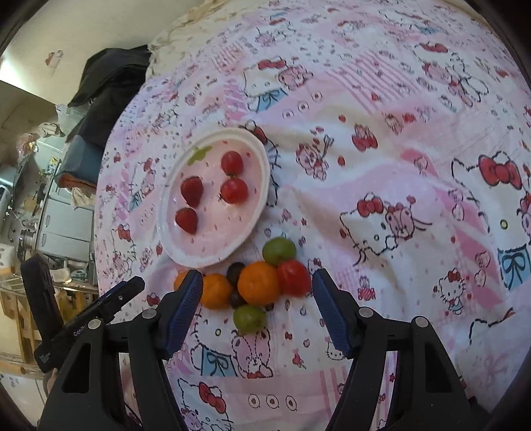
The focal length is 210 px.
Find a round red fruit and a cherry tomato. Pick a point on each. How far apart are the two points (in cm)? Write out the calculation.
Round red fruit: at (231, 160), depth ≈ 25.5 cm
Cherry tomato: at (233, 190), depth ≈ 24.2 cm
Difference in the image plane ≈ 4.1 cm
Depth difference = 25.5 - 24.2 = 1.3 cm
Straight-line distance = sqrt(difference in the image plane^2 + depth difference^2) = sqrt(4.1^2 + 1.3^2) = 4.3 cm
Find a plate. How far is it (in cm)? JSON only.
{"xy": [225, 225], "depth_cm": 26.3}
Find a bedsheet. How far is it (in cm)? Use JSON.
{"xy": [390, 115], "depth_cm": 15.4}
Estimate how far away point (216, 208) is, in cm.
27.8
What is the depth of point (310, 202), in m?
0.191
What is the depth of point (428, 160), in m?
0.132
